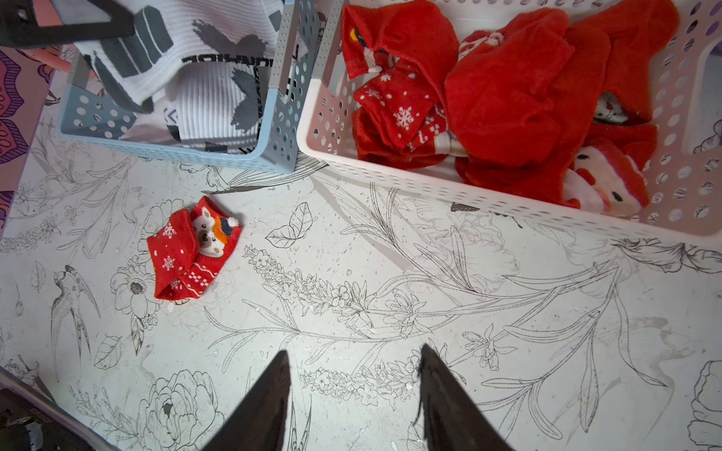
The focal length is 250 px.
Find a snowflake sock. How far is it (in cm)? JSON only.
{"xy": [191, 248], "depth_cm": 30.5}
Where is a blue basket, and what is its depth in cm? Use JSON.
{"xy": [94, 121], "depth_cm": 33.0}
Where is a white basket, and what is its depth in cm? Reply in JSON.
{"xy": [327, 143], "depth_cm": 25.5}
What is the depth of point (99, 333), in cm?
35.9
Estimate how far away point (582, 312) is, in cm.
22.6
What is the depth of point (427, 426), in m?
0.088
